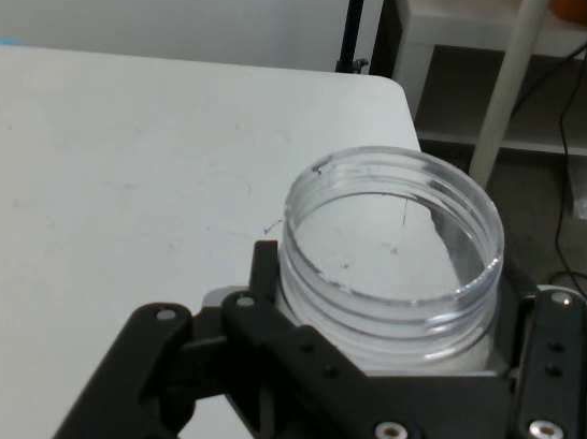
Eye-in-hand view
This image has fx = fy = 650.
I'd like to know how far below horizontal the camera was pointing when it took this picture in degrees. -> 41 deg
